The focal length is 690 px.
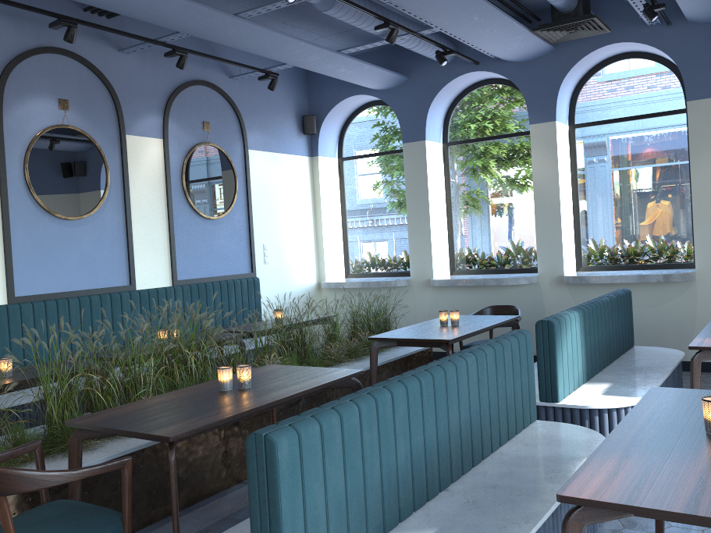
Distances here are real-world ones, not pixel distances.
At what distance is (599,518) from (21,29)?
5.96 metres

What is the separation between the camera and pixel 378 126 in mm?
9304

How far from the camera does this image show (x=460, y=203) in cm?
873

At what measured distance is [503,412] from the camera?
338cm

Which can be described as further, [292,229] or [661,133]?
[292,229]

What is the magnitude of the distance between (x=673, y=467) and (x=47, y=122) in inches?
225

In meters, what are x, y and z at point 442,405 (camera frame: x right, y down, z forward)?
(0.36, 0.57, 2.84)

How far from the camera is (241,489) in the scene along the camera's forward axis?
14.1ft

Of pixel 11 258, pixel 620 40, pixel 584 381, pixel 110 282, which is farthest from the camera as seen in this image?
pixel 620 40

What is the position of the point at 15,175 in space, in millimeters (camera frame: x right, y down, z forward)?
(-2857, -762, 5802)

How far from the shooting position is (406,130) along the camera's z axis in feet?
28.0

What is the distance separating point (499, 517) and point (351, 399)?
2.39ft

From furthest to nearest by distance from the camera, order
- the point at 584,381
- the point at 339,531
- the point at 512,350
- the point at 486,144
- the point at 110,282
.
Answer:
the point at 486,144, the point at 110,282, the point at 584,381, the point at 512,350, the point at 339,531

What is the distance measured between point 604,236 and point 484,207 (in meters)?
1.48

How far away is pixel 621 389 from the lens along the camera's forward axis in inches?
174

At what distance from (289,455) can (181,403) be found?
1520 mm

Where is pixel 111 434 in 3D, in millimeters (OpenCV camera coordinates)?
(-1114, 765, 3162)

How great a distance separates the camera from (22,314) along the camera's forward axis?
5736 mm

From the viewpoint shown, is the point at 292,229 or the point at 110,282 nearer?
the point at 110,282

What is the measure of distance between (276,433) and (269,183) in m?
6.81

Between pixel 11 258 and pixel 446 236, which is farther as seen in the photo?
pixel 446 236

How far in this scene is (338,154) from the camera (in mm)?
9669

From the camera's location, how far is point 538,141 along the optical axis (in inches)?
301
